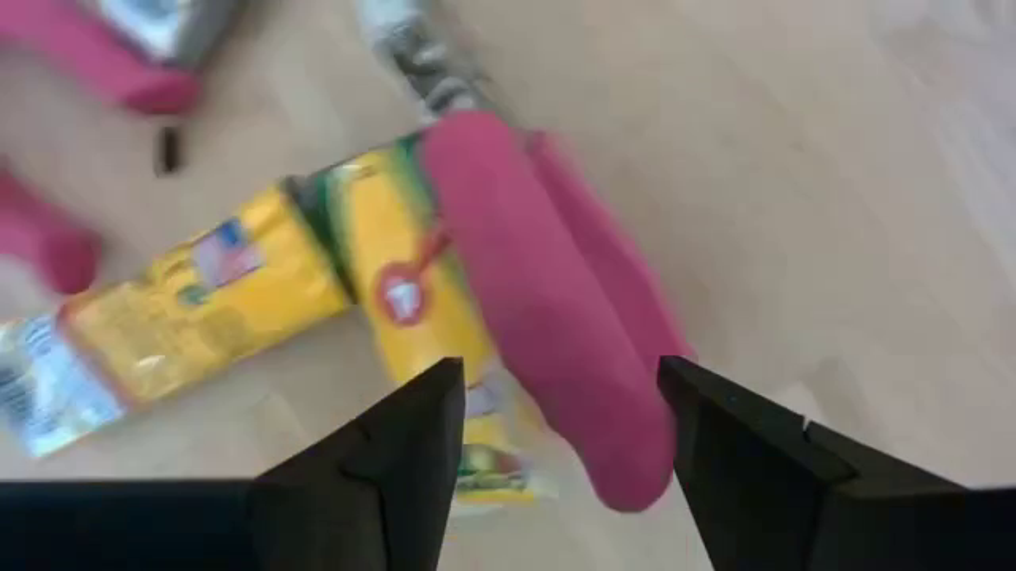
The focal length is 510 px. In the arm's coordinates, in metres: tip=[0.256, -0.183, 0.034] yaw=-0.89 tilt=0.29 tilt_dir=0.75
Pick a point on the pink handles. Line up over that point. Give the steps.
Pink handles: at (611, 444)
Going straight down, the gripper lands at: (560, 373)
Error right in the image ≈ 0.008 m
Error up in the image ≈ -0.008 m
Image right, in the arm's axes = (cos(yaw), sin(yaw)) = (cos(-0.89), sin(-0.89)) = (0.629, -0.777)
Image up, in the arm's axes = (-sin(yaw), cos(yaw)) = (0.777, 0.629)
Move = error right * image right + error up * image up = 0.008 * (0.629, -0.777) + (-0.008) * (0.777, 0.629) = (-0.001, -0.011) m
Goal = tip + move = (0.256, -0.183) + (-0.001, -0.011) = (0.255, -0.194) m
Distance to move = sqrt((-0.001)^2 + (-0.011)^2) = 0.011 m
Lined up before moving (within 0.02 m)? 0.011 < 0.02, so yes
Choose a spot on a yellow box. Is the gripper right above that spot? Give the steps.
Yellow box: at (207, 302)
Going straight down, the gripper lands at: (560, 373)
Error right in the image ≈ -0.086 m
Error up in the image ≈ 0.013 m
Image right, in the arm's axes = (cos(yaw), sin(yaw)) = (cos(-0.89), sin(-0.89)) = (0.629, -0.777)
Image up, in the arm's axes = (-sin(yaw), cos(yaw)) = (0.777, 0.629)
Move = error right * image right + error up * image up = -0.086 * (0.629, -0.777) + 0.013 * (0.777, 0.629) = (-0.044, 0.075) m
Goal = tip + move = (0.256, -0.183) + (-0.044, 0.075) = (0.212, -0.108) m
Distance to move = sqrt((-0.044)^2 + 0.075^2) = 0.087 m
Lined up (within 0.02 m)? 0.087 >= 0.02, so no
